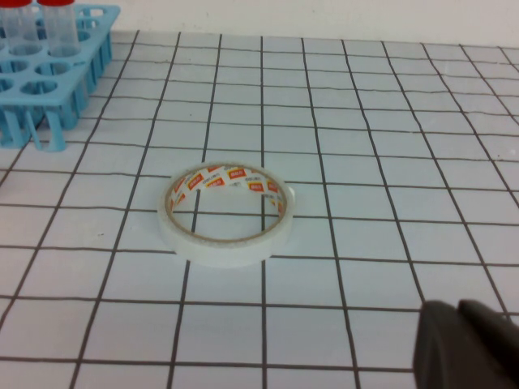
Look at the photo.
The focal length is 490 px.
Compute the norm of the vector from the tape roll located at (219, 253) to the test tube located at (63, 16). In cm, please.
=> approx. 25.0cm
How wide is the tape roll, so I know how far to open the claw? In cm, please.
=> approx. 9.2cm
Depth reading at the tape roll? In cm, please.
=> approx. 31.0cm
